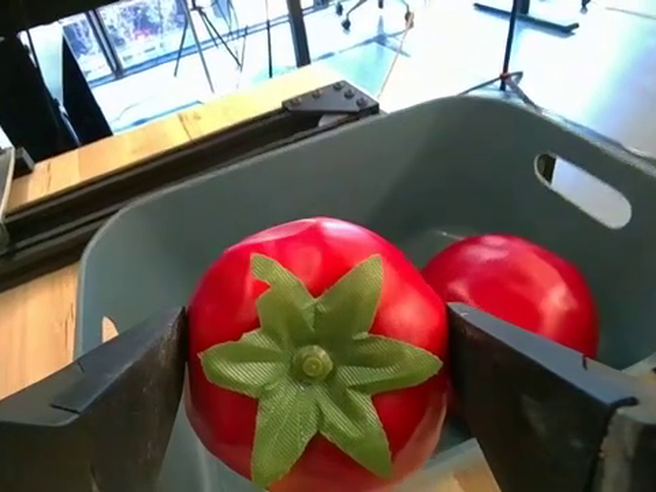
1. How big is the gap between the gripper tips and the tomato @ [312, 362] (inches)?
1.0
